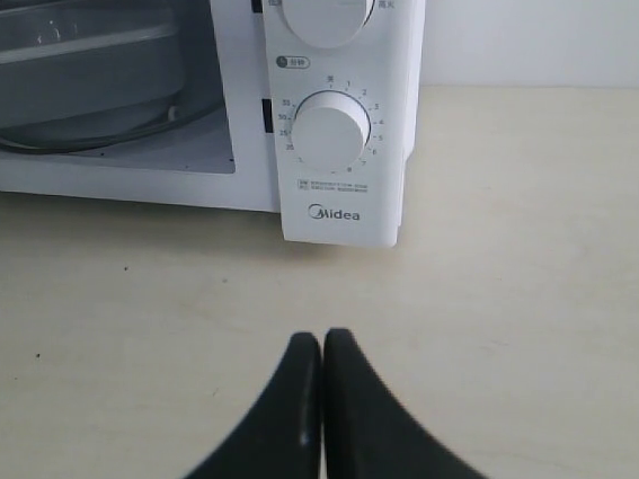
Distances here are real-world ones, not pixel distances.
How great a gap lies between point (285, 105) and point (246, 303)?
132mm

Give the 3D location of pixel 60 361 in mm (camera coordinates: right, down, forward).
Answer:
(-155, 73, 338)

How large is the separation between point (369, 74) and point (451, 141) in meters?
0.249

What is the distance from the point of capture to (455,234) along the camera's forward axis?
16.33 inches

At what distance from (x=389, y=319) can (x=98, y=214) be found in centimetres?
25.9

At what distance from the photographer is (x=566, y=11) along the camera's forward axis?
55.9 cm

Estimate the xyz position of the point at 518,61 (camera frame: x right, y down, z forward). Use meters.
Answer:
(0.215, -0.193, 0.599)

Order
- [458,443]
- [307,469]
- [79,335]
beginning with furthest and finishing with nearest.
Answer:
[79,335]
[458,443]
[307,469]

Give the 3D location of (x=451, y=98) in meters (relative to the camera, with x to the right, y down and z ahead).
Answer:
(0.145, -0.155, 0.609)

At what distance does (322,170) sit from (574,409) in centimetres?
18.8

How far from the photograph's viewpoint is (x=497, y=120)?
562 mm

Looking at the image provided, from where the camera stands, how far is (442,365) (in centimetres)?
32.0

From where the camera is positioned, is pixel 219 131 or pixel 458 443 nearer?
pixel 458 443

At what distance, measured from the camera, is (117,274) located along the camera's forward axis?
398 mm

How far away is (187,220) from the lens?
44.6 centimetres

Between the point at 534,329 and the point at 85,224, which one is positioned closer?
the point at 534,329

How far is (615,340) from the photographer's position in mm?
329

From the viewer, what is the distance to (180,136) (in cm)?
45.9

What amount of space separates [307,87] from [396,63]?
5.2 centimetres

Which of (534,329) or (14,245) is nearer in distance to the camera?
(534,329)

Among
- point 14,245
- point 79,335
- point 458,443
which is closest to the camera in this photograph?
point 458,443

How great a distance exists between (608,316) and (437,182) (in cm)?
17.8

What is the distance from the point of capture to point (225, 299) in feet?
1.219
